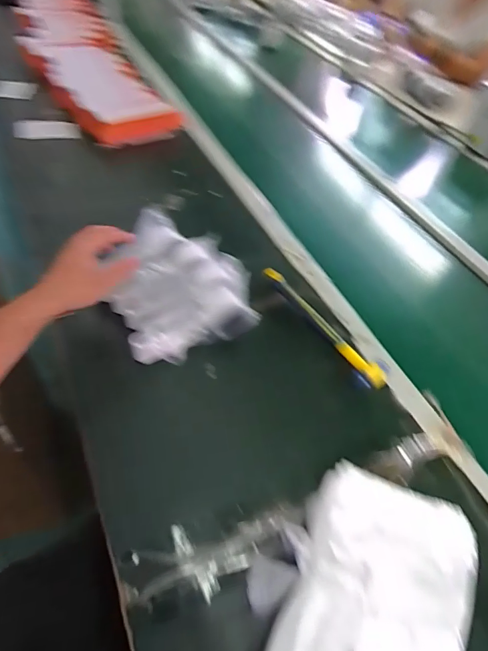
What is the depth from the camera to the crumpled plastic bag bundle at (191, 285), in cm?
62.0
